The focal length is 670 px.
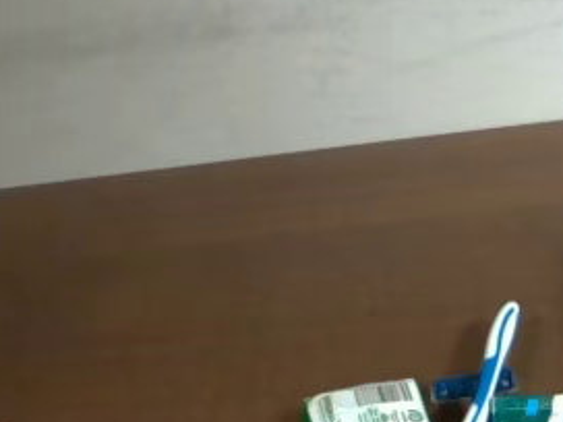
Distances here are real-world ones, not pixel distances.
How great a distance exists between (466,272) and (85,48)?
396mm

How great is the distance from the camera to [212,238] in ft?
1.728

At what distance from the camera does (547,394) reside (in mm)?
316

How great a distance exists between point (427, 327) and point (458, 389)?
61 millimetres

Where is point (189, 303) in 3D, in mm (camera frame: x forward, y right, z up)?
(455, -60, -61)

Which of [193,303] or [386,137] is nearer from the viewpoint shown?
[193,303]

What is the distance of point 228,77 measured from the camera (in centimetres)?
61.3

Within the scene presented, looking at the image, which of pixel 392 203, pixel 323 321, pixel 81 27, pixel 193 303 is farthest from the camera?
pixel 81 27

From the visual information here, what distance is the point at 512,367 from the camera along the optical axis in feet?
1.106

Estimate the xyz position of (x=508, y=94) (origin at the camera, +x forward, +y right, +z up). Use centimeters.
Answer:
(58.3, 20.2, 10.5)

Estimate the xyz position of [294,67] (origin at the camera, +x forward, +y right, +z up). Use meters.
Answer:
(0.600, 0.013, 0.127)

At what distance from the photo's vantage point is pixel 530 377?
0.328m

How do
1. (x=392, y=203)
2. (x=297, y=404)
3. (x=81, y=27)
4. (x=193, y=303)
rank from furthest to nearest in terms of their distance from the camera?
1. (x=81, y=27)
2. (x=392, y=203)
3. (x=193, y=303)
4. (x=297, y=404)

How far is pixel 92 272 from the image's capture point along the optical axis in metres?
0.519

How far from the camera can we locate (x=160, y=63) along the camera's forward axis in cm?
61.6

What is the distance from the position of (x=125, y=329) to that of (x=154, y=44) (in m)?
0.276

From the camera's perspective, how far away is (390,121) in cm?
61.1

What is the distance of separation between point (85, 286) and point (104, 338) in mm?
74

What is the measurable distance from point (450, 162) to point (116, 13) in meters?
0.312

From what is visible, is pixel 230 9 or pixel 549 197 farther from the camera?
pixel 230 9

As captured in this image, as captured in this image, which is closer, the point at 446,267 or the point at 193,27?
the point at 446,267

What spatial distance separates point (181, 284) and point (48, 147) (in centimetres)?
27.0

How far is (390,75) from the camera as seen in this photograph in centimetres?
59.1
